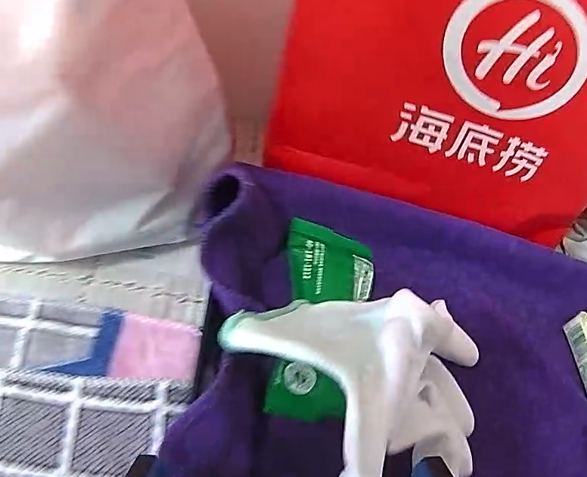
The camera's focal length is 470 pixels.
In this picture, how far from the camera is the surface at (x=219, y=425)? 162 millimetres
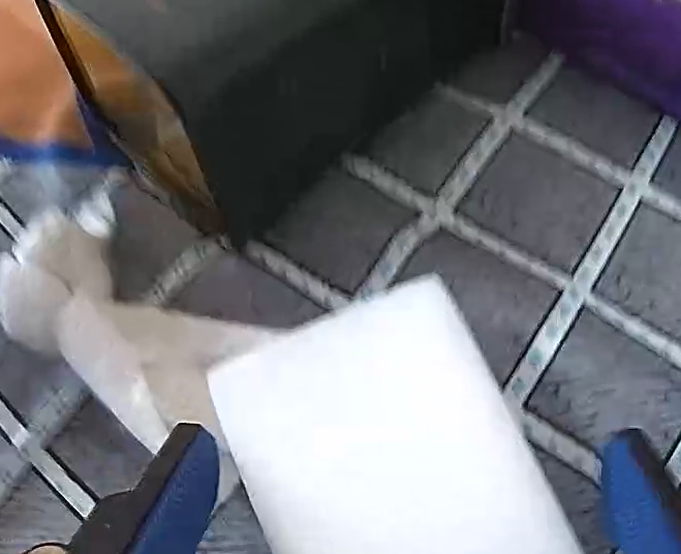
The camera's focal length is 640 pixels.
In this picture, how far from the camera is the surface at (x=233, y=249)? 165 millimetres
